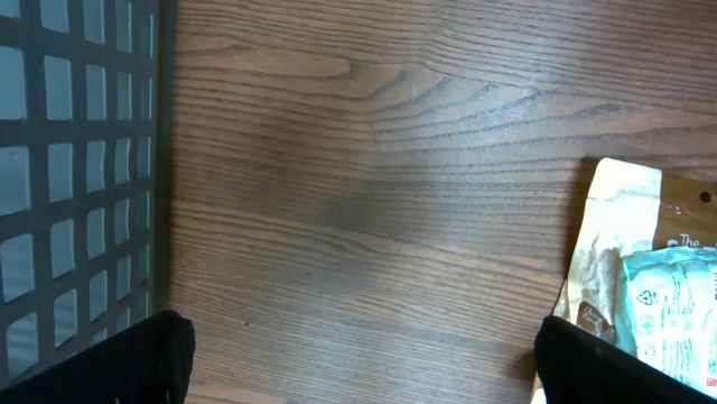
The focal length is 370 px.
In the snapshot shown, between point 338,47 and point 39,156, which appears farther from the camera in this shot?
point 338,47

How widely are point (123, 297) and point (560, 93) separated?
318 mm

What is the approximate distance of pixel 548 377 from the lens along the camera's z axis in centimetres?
8.9

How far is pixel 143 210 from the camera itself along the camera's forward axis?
239 mm

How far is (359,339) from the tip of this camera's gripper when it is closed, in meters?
0.221

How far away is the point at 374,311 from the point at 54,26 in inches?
10.16

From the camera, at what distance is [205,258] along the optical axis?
29.9 centimetres

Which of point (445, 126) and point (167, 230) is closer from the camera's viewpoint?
point (445, 126)

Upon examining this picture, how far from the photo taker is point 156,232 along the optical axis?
0.863 feet

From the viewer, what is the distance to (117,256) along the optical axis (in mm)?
215

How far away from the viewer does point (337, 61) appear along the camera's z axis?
10.17 inches

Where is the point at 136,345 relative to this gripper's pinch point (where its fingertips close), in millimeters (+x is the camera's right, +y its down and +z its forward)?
(-46, -4, -19)

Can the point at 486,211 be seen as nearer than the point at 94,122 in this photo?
No

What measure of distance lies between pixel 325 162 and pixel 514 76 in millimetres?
146

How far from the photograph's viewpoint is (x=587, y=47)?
24.2cm

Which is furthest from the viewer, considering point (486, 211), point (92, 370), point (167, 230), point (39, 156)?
point (167, 230)

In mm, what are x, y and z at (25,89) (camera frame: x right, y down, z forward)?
(-132, -45, 142)

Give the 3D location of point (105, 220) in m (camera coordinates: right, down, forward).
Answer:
(-0.141, 0.010, 0.200)

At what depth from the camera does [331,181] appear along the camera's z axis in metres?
0.276

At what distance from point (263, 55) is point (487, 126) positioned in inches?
6.64

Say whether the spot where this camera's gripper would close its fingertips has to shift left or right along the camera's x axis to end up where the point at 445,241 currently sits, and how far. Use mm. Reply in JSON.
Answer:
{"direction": "right", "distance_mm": 66}

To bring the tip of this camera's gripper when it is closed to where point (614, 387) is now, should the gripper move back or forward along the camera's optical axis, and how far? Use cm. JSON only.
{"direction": "back", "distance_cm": 2.8}

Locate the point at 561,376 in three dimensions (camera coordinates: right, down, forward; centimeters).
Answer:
(4.7, 4.0, 8.4)

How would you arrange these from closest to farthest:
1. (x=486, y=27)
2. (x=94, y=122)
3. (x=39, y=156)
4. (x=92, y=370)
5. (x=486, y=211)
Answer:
(x=92, y=370) → (x=39, y=156) → (x=94, y=122) → (x=486, y=27) → (x=486, y=211)

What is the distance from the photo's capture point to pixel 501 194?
267 mm

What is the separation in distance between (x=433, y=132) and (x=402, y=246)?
8.8cm

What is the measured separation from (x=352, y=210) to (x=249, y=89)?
4.64 inches
